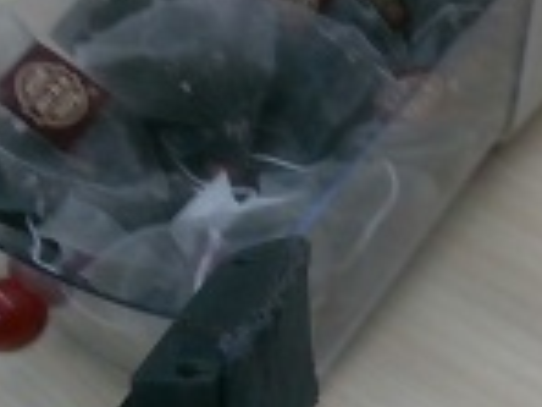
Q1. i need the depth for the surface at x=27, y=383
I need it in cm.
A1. Roughly 22.2 centimeters from the viewpoint.

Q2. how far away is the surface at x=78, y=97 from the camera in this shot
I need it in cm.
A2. Roughly 19.6 centimeters.

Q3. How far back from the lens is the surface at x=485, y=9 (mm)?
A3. That's 187 millimeters.

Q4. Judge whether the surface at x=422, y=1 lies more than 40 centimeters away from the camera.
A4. No.

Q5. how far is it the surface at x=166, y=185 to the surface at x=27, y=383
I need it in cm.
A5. It comes to 6.9 centimeters.

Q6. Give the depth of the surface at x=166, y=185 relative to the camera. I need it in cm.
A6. The depth is 19.6 centimeters.

